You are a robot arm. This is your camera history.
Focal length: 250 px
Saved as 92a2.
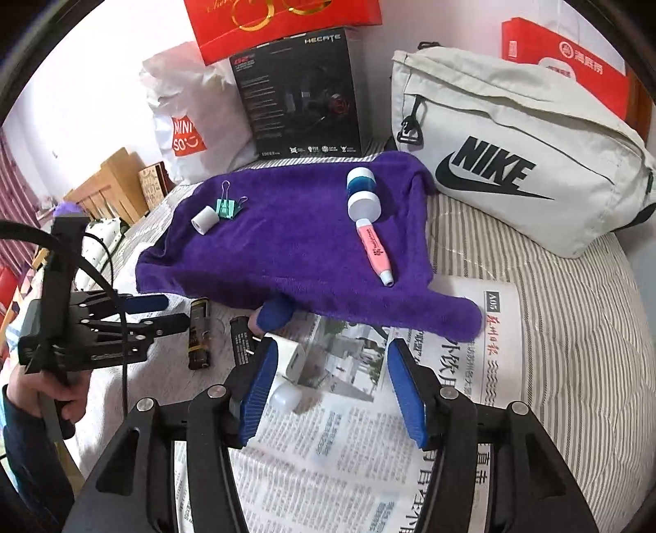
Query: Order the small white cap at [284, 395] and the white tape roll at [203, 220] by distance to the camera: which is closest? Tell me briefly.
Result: The small white cap, it seems.
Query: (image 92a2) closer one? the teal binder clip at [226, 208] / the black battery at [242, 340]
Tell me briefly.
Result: The black battery, by the look of it.
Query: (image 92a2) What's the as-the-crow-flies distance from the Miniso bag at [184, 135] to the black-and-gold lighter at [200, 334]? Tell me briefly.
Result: Just about 36.6cm.
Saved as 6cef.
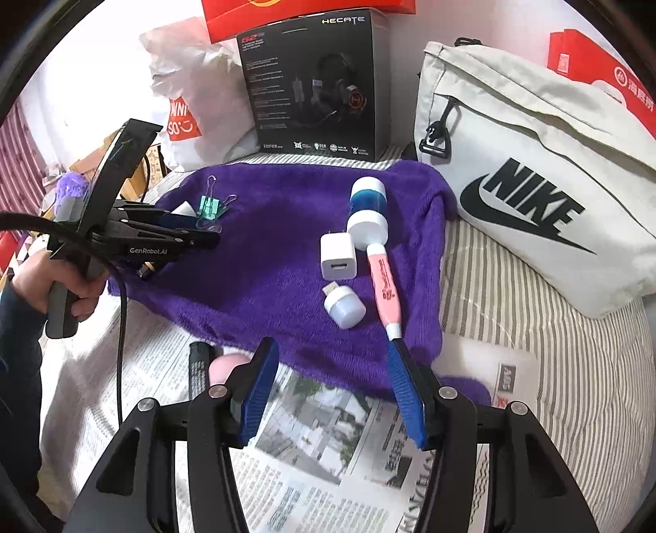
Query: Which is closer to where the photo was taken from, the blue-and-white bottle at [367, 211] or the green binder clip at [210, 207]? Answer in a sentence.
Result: The closer one is the blue-and-white bottle.
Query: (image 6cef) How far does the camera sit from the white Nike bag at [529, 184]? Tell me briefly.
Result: Around 15.5cm.
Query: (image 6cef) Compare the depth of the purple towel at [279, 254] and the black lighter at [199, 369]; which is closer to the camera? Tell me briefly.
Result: the black lighter
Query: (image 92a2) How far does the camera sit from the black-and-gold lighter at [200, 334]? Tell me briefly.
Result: About 21.0cm.
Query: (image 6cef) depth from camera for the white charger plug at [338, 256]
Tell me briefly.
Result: 18.8cm or so.
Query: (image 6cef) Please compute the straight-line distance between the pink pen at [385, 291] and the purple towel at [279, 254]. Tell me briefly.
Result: roughly 10.6cm
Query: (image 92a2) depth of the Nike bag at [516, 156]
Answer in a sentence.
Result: I'd estimate 18.5cm.
